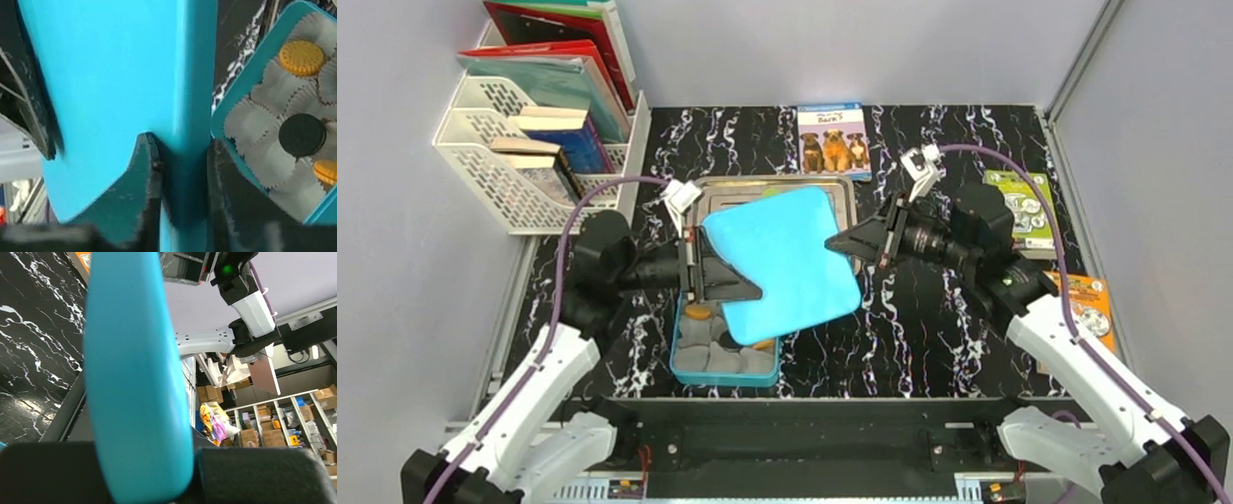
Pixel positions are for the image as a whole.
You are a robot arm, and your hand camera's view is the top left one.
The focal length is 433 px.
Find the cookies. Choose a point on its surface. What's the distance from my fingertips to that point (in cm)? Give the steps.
Where the fingertips would meet: at (188, 143), depth ≈ 14.9 cm
Cookies: at (302, 134), depth ≈ 42.9 cm
Ahead = object depth − fingertip depth = 42.9 − 14.9 = 28.0 cm
Right of the fingertips ≈ 11.0 cm
Down from the fingertips ≈ 2.8 cm
Distance = √(ahead² + right² + down²) = √(28.0² + 11.0² + 2.8²) = 30.2 cm
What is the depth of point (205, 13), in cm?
11.5
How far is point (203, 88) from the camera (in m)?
0.121
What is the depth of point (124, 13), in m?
0.142
